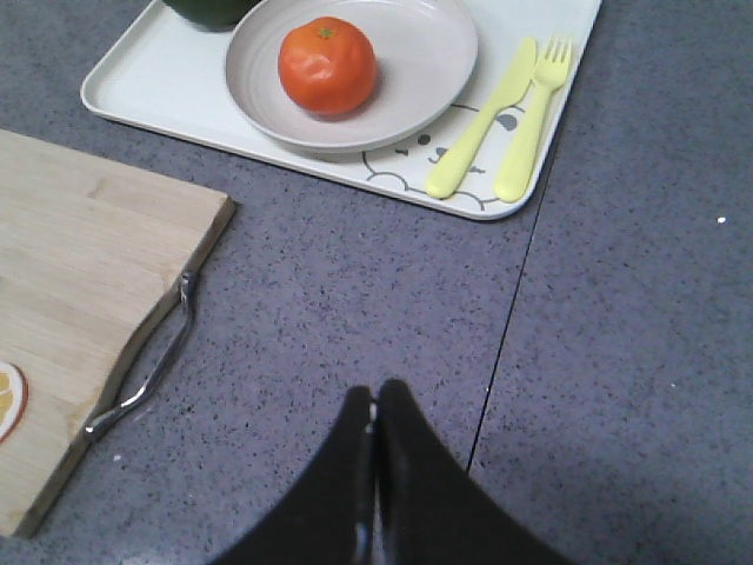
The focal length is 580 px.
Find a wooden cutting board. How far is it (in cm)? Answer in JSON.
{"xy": [71, 272], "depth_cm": 38.9}
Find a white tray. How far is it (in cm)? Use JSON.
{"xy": [154, 84], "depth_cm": 49.6}
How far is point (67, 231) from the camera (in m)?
0.408
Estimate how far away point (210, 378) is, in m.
0.358
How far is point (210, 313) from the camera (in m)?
0.381
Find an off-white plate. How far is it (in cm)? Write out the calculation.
Pixel: (430, 46)
Opposite edges: (226, 76), (470, 76)
Size in the image = 470 - 226 = 244 px
True size ≈ 19.0 cm
Distance from the camera = focal length × true size / size in the image = 580 × 19.0 / 244 = 45.2 cm
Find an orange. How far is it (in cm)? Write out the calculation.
Pixel: (327, 66)
Opposite edges: (281, 83), (373, 52)
Size in the image = √((373 - 281)² + (83 - 52)²) = 97 px
True size ≈ 7.1 cm
Distance from the camera = focal length × true size / size in the image = 580 × 7.1 / 97 = 42.5 cm
